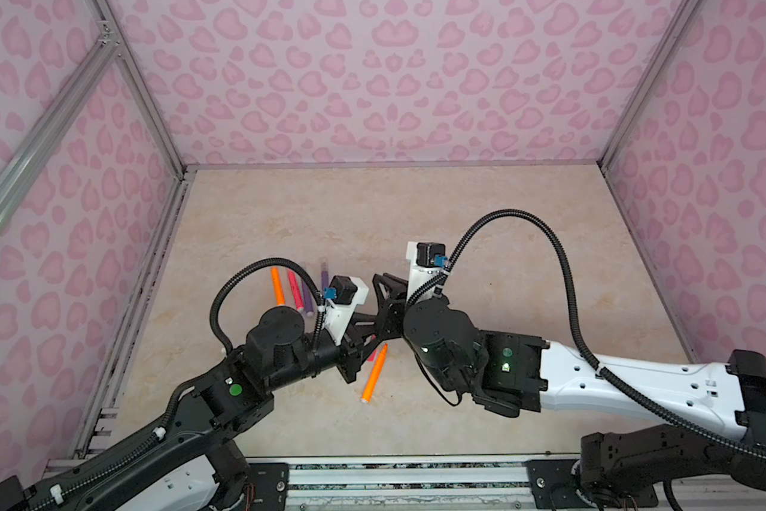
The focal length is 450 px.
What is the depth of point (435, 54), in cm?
102.4
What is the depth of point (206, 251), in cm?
106.1
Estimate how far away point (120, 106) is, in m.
1.010
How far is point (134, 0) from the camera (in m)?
0.914
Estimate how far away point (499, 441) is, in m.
0.798
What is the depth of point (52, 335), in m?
0.801
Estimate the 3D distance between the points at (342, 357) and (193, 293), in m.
0.510
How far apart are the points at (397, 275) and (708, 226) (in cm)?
64.9
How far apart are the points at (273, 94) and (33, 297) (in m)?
0.638
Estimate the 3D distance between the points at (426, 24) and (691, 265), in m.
0.770
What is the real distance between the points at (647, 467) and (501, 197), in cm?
69.6
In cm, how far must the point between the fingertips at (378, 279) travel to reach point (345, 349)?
12.7
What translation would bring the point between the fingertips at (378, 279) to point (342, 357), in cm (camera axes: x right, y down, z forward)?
-5.2, 9.9, -6.6
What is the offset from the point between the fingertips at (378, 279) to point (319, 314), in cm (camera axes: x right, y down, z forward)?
-8.0, 2.9, -10.4
